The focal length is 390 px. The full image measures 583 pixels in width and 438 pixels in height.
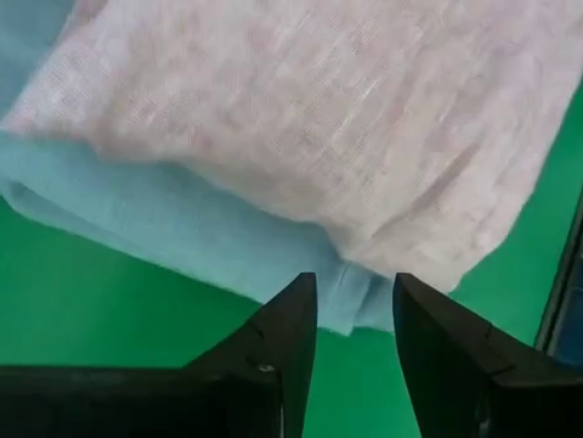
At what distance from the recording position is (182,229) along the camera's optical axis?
20.1 centimetres

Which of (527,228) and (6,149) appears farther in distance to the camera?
(527,228)

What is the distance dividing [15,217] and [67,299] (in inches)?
1.92

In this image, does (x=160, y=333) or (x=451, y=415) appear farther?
(x=160, y=333)

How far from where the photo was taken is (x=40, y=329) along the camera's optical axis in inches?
7.85

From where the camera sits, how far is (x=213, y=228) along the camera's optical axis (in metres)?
0.20

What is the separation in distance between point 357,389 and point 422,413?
17.3 centimetres

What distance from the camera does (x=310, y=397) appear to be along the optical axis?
233 mm

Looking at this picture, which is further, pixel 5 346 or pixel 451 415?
pixel 5 346

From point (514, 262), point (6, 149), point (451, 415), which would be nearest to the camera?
point (451, 415)

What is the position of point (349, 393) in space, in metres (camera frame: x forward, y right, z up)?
(0.240, 0.036, -0.108)

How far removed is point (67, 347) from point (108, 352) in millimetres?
20

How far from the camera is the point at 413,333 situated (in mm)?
84

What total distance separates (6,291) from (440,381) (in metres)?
0.21

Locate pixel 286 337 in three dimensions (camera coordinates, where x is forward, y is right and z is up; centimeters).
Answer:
(6.8, -0.1, -2.0)

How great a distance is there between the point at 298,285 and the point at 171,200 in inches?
4.87

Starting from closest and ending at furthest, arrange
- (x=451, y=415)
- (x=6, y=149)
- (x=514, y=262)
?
1. (x=451, y=415)
2. (x=6, y=149)
3. (x=514, y=262)

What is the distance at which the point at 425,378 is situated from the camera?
0.256 ft

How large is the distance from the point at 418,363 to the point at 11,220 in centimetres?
20.7

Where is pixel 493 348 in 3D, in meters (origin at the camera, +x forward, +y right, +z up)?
(0.062, 0.033, -0.021)

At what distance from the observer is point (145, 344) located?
212mm

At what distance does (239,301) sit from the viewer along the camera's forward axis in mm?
229

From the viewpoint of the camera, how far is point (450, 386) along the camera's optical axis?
68mm
